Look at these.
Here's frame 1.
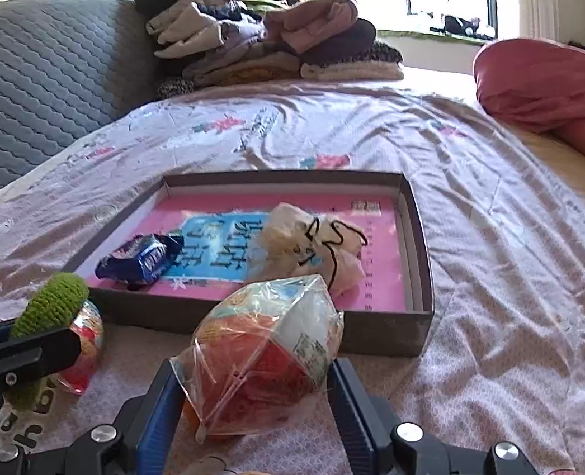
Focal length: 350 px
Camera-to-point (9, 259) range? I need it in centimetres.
32.8 cm
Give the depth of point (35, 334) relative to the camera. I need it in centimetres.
10.5 cm
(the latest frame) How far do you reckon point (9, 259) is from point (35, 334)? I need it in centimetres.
34.0 cm
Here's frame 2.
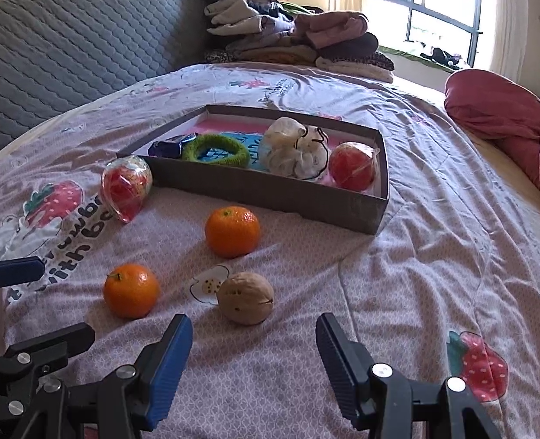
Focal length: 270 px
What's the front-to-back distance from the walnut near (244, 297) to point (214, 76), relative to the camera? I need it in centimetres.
62.2 cm
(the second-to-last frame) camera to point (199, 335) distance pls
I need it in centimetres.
10.8 cm
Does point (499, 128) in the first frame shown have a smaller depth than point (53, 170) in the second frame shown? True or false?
False
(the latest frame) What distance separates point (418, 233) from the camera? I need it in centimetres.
23.5 cm
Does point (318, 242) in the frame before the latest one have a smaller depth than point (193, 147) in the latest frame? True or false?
True
